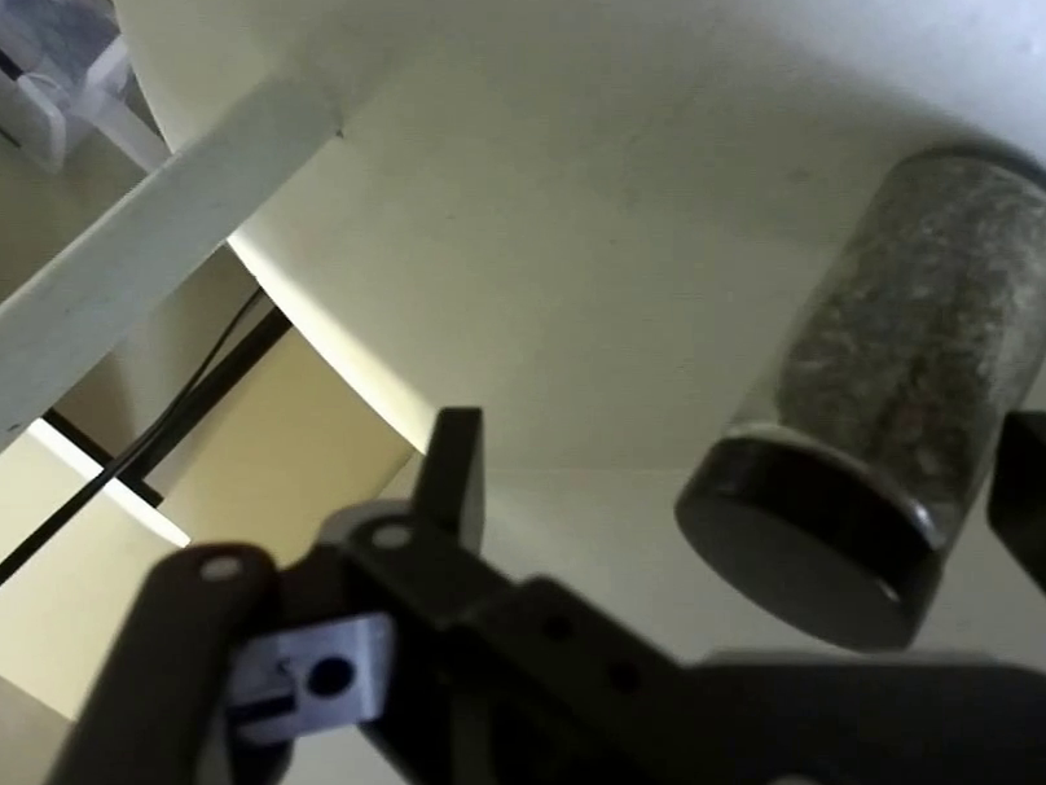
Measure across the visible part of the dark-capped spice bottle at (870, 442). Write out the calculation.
Physical span ≈ 10.1 cm
Endpoints: (769, 612), (1036, 168)
Span in the image = √((1036 − 769)² + (612 − 168)²) = 518 px
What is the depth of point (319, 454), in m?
2.558
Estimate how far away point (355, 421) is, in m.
2.615
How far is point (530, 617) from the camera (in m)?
0.092
